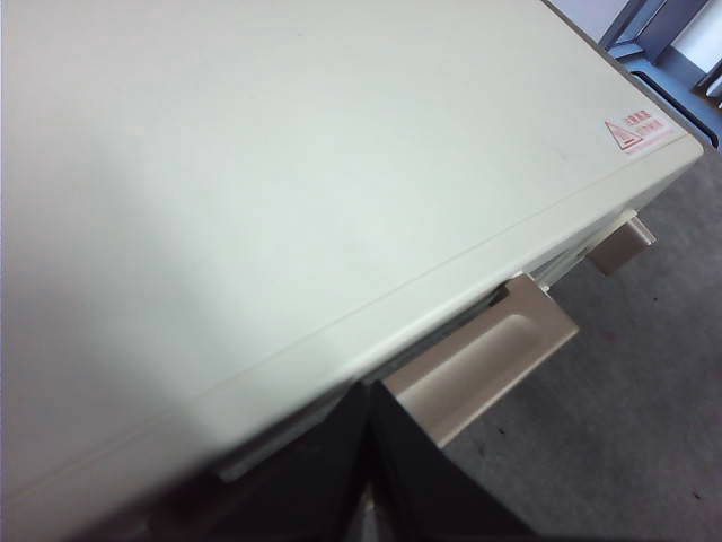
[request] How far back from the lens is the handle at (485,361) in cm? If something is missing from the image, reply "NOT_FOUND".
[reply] ~15.0 centimeters.
